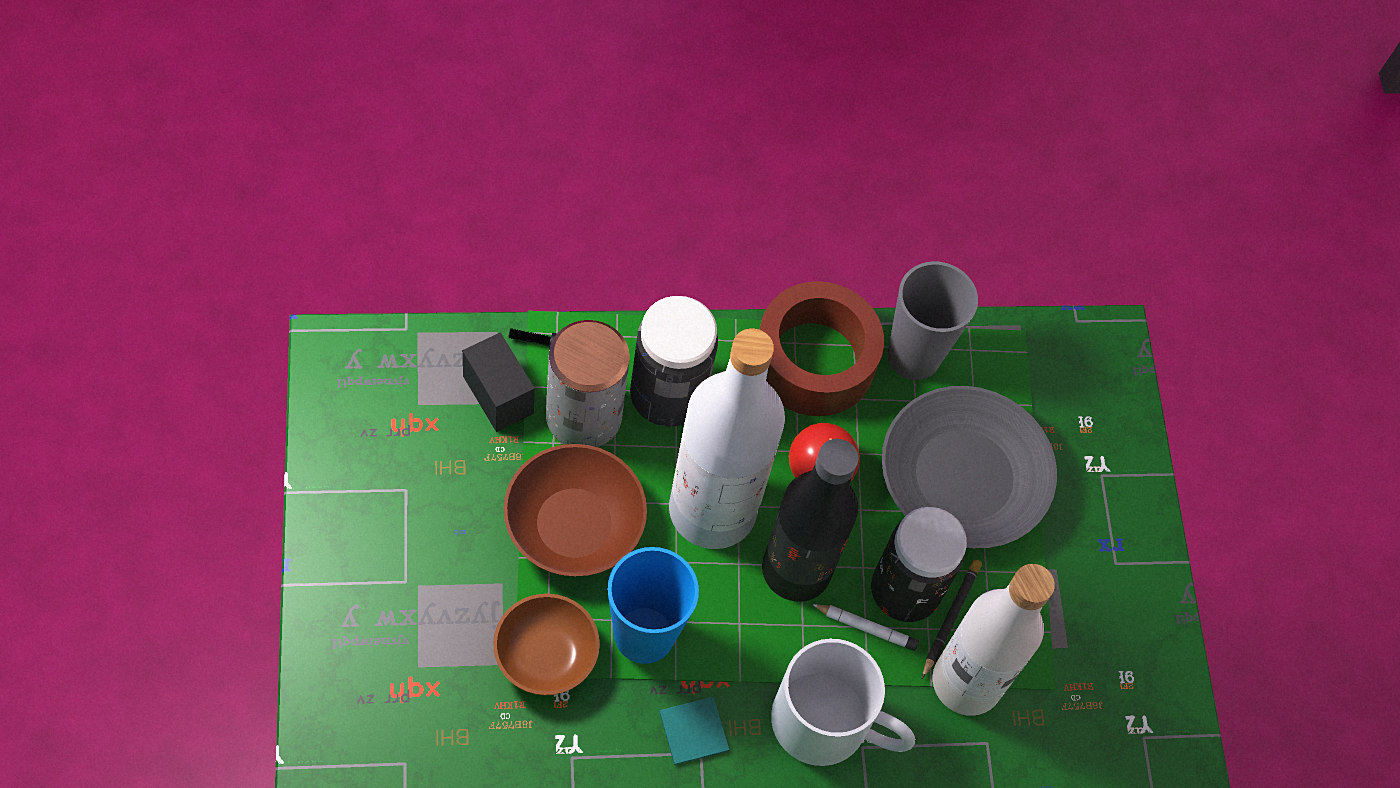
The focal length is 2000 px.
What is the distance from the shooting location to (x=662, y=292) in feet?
9.280

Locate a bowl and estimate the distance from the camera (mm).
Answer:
(546,644), 1644 mm

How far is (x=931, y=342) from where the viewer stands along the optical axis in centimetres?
170.4

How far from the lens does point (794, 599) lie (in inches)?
66.16

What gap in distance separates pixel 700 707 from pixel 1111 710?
345mm

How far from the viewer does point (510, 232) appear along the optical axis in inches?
112.16

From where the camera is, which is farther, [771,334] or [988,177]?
[988,177]

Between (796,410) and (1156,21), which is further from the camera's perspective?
(1156,21)

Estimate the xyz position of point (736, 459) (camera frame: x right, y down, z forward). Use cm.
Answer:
(2.8, 5.0, 153.2)

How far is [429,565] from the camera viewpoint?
1.671 meters

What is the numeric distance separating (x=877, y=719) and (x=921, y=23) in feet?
5.672

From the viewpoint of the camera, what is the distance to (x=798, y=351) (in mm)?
1789

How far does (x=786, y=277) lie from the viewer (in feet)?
9.375

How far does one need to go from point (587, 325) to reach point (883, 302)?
126.3cm

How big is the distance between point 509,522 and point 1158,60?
1782mm

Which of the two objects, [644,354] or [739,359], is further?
[644,354]

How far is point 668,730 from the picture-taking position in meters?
1.623

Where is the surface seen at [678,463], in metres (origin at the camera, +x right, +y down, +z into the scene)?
(-0.017, 0.056, 1.621)

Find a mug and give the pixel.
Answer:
(833, 703)
